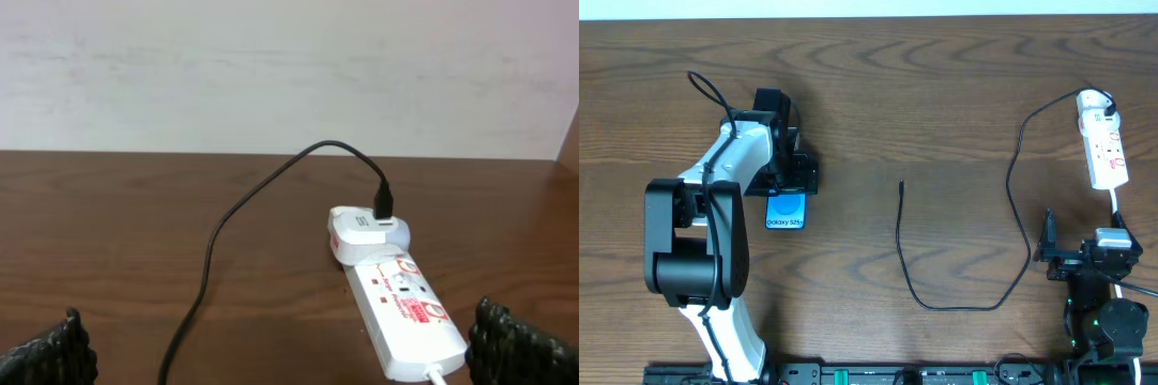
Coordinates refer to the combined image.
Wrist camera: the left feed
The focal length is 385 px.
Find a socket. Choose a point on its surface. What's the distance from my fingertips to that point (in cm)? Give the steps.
Where the fingertips would meet: at (270, 351), depth ≈ 9.5 cm
Socket: at (400, 310), depth ≈ 29.6 cm
Ahead = object depth − fingertip depth = 29.6 − 9.5 = 20.1 cm
Right of the fingertips ≈ 9.9 cm
Down from the fingertips ≈ 4.2 cm
Total distance = √(ahead² + right² + down²) = √(20.1² + 9.9² + 4.2²) = 22.8 cm
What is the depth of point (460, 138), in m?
0.634
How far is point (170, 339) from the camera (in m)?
0.295
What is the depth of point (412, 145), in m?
0.634
